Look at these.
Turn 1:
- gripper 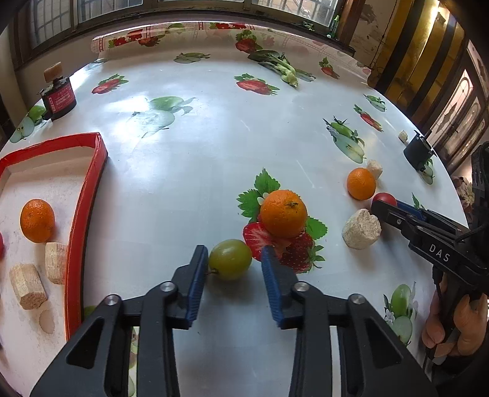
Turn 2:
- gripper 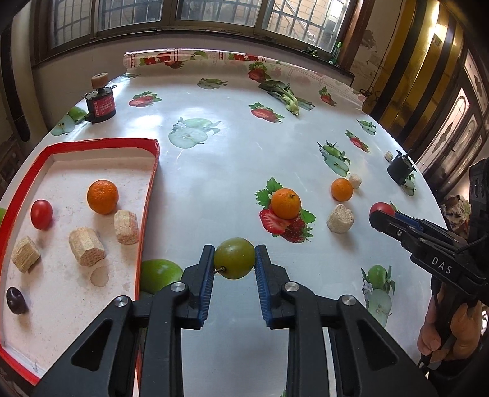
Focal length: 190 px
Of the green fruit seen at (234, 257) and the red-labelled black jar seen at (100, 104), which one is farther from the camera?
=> Farther: the red-labelled black jar
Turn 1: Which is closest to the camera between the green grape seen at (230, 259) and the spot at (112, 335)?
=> The spot at (112, 335) is closest.
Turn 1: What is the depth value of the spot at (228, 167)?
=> About 174 millimetres from the camera.
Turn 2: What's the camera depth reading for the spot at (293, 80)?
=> That's 552 millimetres.
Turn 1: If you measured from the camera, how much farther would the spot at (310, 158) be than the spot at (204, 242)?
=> Something like 73 millimetres.
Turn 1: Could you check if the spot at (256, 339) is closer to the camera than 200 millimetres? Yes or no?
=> yes
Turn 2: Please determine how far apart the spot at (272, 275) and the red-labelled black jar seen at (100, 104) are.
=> Close to 380 millimetres.
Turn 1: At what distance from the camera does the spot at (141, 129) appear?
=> The spot at (141, 129) sits about 183 millimetres away.
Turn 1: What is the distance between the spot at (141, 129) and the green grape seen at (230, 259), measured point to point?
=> Roughly 174 millimetres in a straight line.
